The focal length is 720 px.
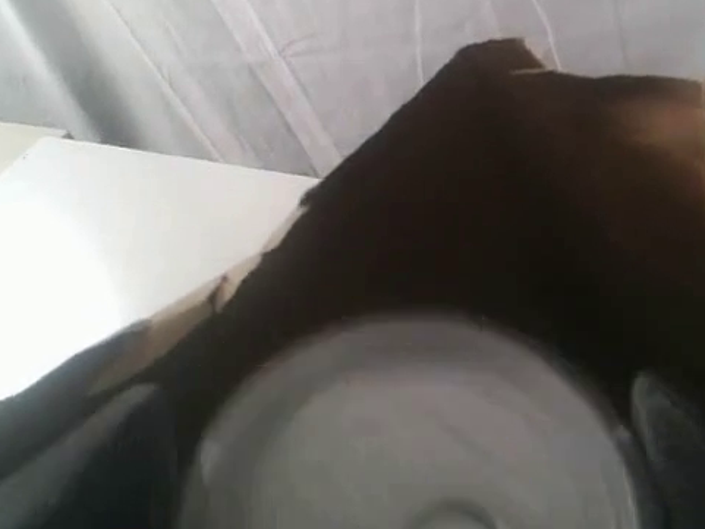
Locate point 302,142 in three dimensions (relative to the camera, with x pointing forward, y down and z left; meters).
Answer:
(0.792, -0.134, 0.055)

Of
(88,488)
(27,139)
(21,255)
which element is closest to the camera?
(88,488)

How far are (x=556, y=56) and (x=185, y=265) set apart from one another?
1.145 ft

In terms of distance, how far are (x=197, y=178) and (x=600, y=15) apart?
0.414m

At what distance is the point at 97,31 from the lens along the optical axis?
847 millimetres

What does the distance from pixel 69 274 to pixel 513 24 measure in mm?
451

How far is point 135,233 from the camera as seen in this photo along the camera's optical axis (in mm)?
692

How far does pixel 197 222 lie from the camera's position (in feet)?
2.204

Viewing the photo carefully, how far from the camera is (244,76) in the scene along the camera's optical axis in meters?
0.760

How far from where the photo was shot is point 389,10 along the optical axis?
0.592 meters

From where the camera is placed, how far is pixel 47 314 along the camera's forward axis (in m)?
0.651

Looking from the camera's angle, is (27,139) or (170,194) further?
(27,139)

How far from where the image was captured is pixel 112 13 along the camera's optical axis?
805 millimetres

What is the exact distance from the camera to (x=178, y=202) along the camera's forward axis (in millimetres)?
708

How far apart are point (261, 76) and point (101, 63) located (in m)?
0.266

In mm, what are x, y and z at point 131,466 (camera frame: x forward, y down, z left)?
(107, 29, 31)

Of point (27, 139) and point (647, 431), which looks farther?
point (27, 139)

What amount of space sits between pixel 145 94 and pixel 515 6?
0.524m

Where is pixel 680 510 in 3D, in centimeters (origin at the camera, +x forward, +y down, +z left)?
(10.1, 3.4, -4.6)

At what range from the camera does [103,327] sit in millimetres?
608

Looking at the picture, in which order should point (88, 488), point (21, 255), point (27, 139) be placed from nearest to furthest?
point (88, 488)
point (21, 255)
point (27, 139)

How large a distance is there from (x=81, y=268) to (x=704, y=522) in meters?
0.657

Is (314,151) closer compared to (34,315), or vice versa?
(34,315)
